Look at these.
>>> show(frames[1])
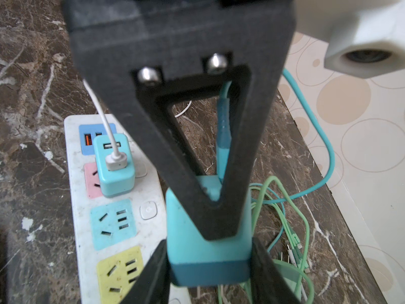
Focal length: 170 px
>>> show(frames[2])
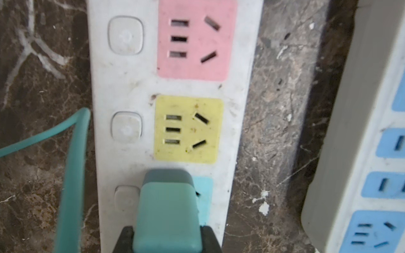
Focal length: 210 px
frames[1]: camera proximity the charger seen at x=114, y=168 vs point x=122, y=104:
point x=122, y=104
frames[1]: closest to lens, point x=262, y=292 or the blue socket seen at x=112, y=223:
point x=262, y=292
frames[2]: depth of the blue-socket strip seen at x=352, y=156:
13 centimeters
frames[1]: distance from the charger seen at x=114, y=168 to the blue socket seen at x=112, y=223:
5 centimeters
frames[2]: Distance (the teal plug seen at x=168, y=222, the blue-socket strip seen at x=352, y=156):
11 centimeters
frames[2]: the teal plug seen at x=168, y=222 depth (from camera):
8 centimeters
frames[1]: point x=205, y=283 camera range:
8 centimeters
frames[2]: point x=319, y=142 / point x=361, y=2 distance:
8 centimeters
